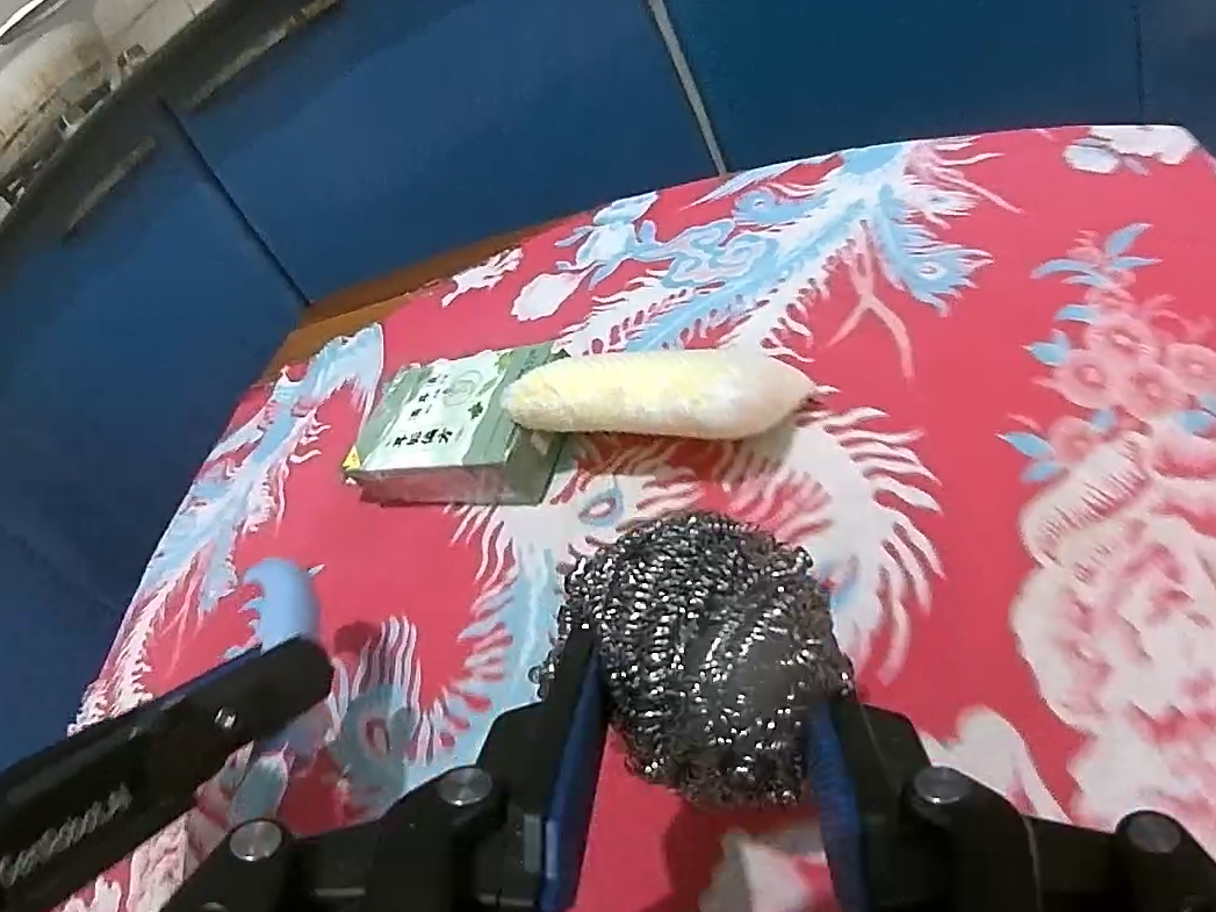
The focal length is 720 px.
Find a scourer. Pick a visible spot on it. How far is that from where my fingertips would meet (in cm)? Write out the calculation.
Where the fingertips would meet: pixel (709, 666), depth ≈ 12.9 cm
Scourer: pixel (704, 653), depth ≈ 10.0 cm
Ahead = object depth - fingertip depth = 10.0 - 12.9 = -2.9 cm
Right of the fingertips ≈ -0.1 cm
Down from the fingertips ≈ -1.0 cm
Distance = √(ahead² + right² + down²) = √((-2.9)² + (-0.1)² + (-1.0)²) = 3.1 cm
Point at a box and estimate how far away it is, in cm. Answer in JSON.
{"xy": [448, 432], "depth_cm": 24.4}
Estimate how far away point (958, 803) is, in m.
0.073
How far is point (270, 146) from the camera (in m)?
0.453
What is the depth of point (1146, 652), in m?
0.139
